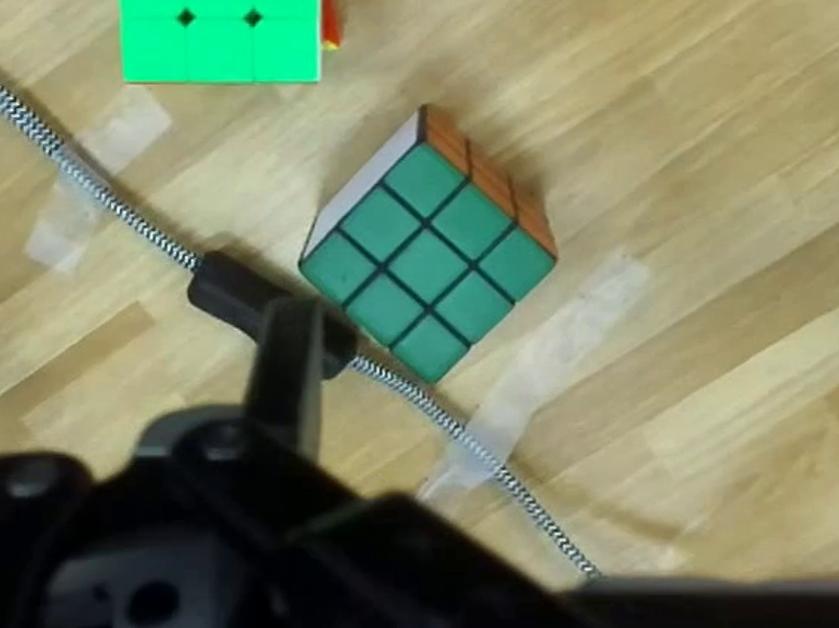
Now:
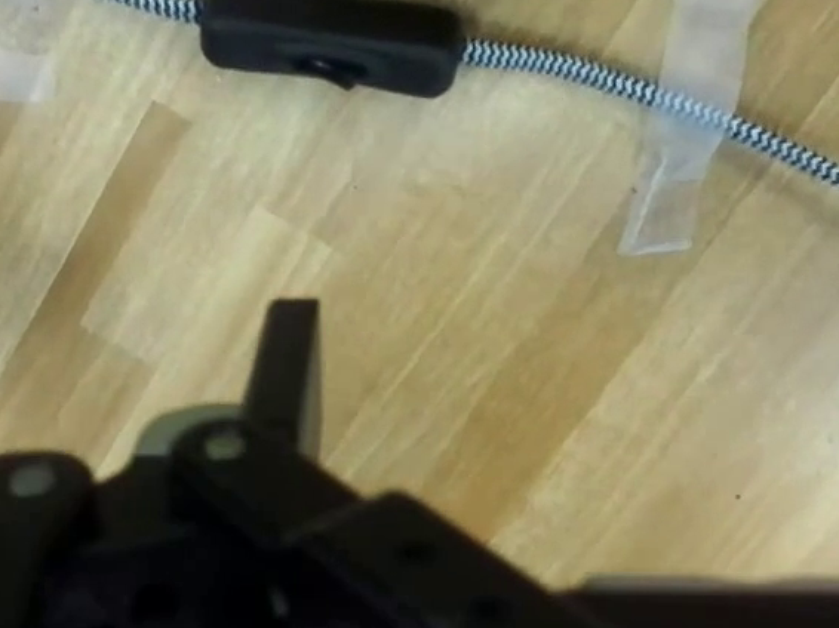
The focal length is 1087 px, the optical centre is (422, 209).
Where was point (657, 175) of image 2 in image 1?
[443, 476]
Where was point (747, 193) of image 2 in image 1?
[496, 510]
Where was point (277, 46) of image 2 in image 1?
[233, 314]
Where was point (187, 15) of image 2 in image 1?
[185, 263]
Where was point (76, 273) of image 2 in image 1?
[32, 385]
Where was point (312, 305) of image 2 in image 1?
moved
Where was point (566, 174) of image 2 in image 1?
[386, 451]
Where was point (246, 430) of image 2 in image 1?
on the gripper
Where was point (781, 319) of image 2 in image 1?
hidden
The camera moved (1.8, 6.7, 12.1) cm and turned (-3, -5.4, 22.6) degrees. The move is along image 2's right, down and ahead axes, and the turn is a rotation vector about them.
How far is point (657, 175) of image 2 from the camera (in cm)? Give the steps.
Same point in image 1: (443, 476)
Lens distortion: small
Without the rotation = (443, 476) rotated by (3, 5.4, -22.6) degrees = (633, 372)
Shift in y = 372 - 175 = 197 px
Pixels from centre = 372 - 209 = 163 px
Depth = (focal length × move down - pixels from centre × move ahead) / shift = (1087 × 6.7 - 163 × 12.1) / 197 = (7282.9 - 1972.3) / 197 = 5310.6 / 197 = 27.0 cm
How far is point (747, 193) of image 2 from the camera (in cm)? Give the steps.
Same point in image 1: (496, 510)
Lens distortion: small
Without the rotation = (496, 510) rotated by (3, 5.4, -22.6) degrees = (696, 384)
Shift in y = 384 - 193 = 191 px
Pixels from centre = 384 - 209 = 175 px
Depth = (focal length × move down - pixels from centre × move ahead) / shift = (1087 × 6.7 - 175 × 12.1) / 191 = (7282.9 - 2117.5) / 191 = 5165.4 / 191 = 27.0 cm
